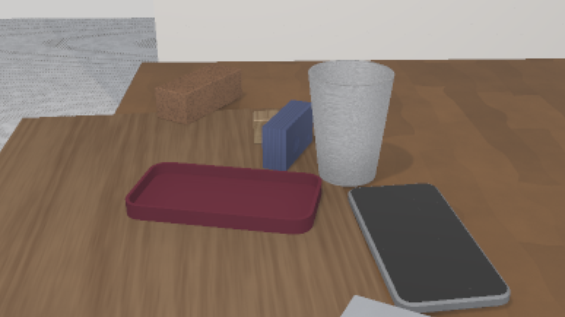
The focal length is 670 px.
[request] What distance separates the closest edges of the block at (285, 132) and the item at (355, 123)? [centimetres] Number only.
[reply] 2.2
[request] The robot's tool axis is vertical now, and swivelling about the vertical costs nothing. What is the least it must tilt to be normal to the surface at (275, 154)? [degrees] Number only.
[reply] 90
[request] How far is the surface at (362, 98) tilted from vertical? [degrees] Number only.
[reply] 7
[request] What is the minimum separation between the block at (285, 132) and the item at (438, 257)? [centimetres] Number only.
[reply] 7.0
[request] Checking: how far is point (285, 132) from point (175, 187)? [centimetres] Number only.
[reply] 10.4
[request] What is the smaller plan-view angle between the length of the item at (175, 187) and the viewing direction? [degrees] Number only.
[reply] 79
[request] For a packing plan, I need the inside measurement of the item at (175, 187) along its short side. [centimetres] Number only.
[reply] 7.3
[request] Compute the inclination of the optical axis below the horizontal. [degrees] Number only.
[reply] 25
